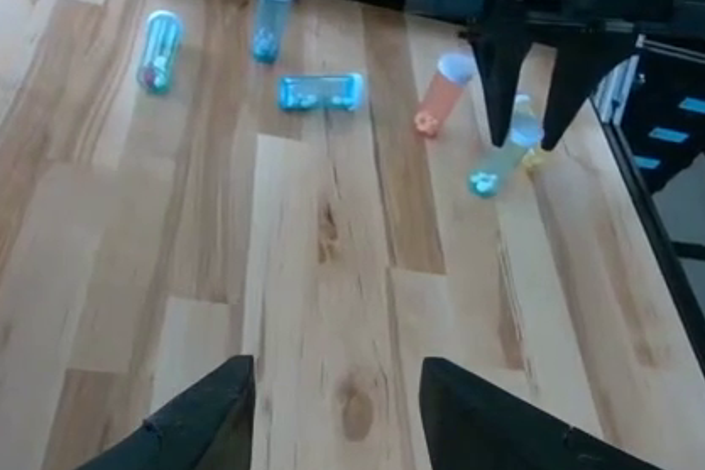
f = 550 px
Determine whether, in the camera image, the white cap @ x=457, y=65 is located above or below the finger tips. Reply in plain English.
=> The white cap @ x=457, y=65 appears above the finger tips in the camera image.
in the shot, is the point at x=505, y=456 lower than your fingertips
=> Yes.
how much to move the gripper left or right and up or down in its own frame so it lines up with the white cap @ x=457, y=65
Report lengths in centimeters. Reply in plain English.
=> The alignment correction needed for the white cap @ x=457, y=65 in the end effector's frame is 10.2cm to the right and 7.2cm up.
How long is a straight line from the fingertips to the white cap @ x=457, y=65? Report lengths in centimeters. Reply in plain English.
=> The Euclidean distance from the gripper fingertips to the white cap @ x=457, y=65 is 34.4cm.
